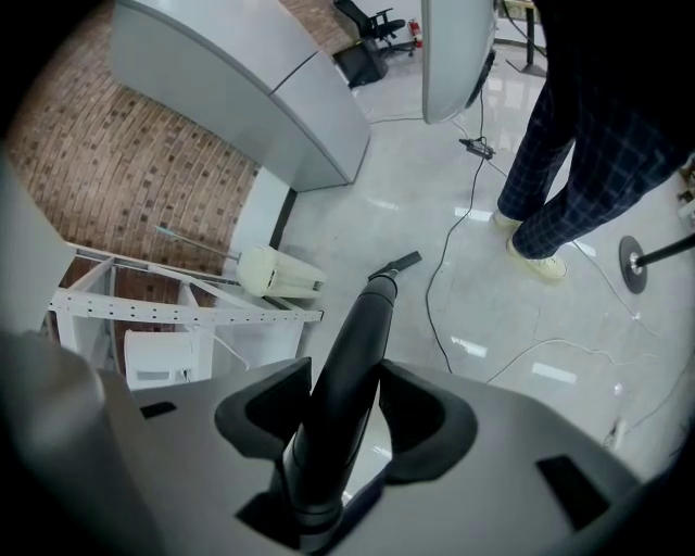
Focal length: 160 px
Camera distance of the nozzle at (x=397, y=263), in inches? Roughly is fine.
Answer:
29 in
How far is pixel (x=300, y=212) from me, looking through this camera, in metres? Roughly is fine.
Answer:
1.18 m
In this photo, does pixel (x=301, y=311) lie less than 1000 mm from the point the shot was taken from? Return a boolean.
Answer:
true
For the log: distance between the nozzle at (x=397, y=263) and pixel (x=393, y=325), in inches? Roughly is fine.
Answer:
11 in
